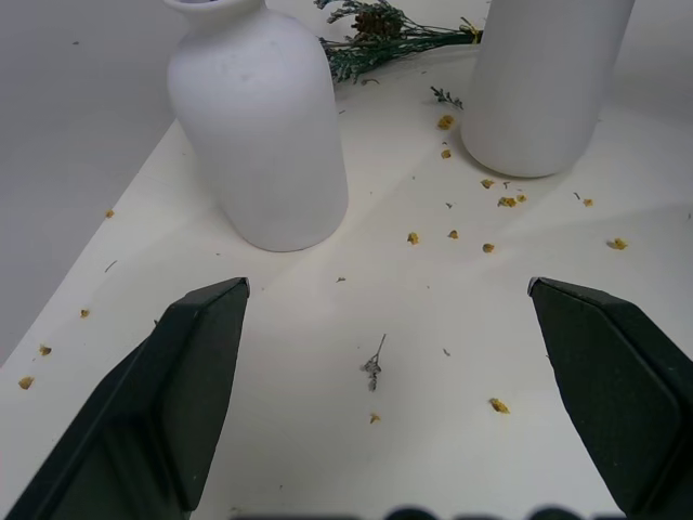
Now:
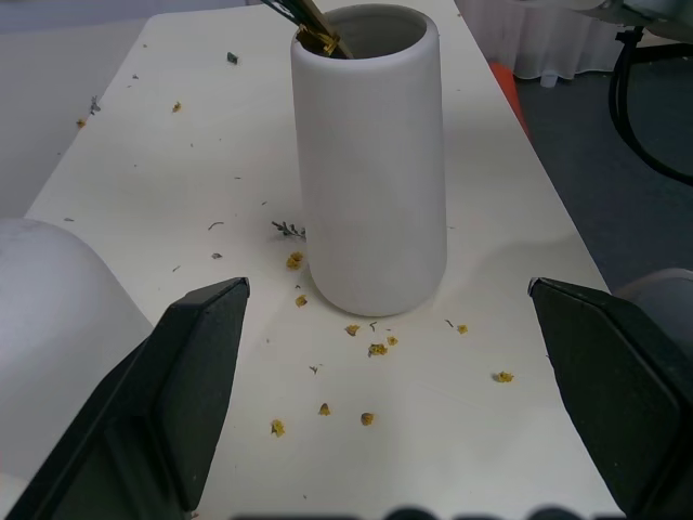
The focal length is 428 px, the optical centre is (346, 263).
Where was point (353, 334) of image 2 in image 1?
[487, 187]
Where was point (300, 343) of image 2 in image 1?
[439, 186]
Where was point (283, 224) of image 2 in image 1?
[440, 91]
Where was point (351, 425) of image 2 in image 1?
[472, 250]
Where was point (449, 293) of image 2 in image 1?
[584, 172]
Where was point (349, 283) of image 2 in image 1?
[497, 138]
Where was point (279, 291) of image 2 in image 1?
[427, 145]
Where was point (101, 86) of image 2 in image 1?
out of view
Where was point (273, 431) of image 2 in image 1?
[407, 241]
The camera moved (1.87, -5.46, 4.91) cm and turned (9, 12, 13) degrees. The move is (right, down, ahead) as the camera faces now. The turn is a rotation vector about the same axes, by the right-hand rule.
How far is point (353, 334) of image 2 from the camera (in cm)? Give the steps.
Match in image 1: (487, 187)
Lens distortion: small
With the camera's turn undone = (487, 187) rotated by (-9, -12, -13) degrees = (380, 238)
Parallax in y = 238 - 334 = -96 px
Pixels from centre = 238 - 263 = -25 px
Depth = (focal length × move down - pixels from centre × move ahead) / parallax = (428 × (-5.46) - (-25) × 4.91) / (-96) = (-2336.88 - (-122.75)) / (-96) = -2214.13 / (-96) = 23.1 cm
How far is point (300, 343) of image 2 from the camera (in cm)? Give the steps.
Match in image 1: (439, 186)
Lens distortion: small
With the camera's turn undone = (439, 186) rotated by (-9, -12, -13) degrees = (336, 246)
Parallax in y = 246 - 343 = -97 px
Pixels from centre = 246 - 263 = -17 px
Depth = (focal length × move down - pixels from centre × move ahead) / parallax = (428 × (-5.46) - (-17) × 4.91) / (-97) = (-2336.88 - (-83.47)) / (-97) = -2253.41 / (-97) = 23.2 cm
